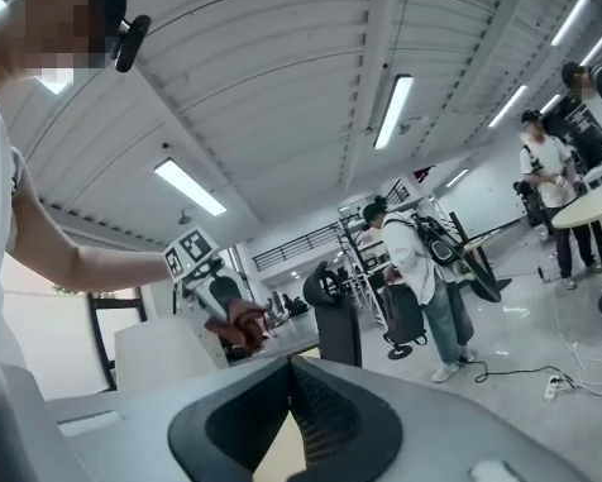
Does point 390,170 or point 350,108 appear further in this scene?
point 390,170

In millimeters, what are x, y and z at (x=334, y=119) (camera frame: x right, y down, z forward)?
(448, -1603, 2331)

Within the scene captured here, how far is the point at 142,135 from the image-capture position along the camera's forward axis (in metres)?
1.371

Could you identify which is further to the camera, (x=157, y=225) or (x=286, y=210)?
(x=286, y=210)

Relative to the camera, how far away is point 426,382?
1142mm

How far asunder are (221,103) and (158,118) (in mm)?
591

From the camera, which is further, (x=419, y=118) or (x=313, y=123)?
(x=419, y=118)

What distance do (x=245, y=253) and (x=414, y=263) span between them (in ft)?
12.863

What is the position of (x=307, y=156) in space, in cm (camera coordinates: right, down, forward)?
(11.3, -129.6, 283.7)

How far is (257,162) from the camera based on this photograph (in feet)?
8.252

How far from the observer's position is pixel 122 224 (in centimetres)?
214.4

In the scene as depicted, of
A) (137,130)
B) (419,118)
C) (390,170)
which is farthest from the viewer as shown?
(390,170)

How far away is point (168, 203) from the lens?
2.352 meters

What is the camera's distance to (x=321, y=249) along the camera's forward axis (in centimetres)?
423.7

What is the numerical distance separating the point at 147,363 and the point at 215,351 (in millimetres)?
3251

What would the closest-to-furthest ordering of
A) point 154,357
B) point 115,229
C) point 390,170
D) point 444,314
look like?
point 154,357, point 444,314, point 115,229, point 390,170

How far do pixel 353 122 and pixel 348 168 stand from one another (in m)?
0.973

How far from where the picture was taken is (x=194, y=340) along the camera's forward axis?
29.3 centimetres

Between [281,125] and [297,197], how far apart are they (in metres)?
1.853

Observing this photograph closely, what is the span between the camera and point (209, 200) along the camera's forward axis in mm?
2148

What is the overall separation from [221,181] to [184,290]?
7.283ft

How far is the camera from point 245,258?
4.494 metres

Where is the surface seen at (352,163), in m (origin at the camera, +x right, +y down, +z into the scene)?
(0.867, -1.314, 3.135)
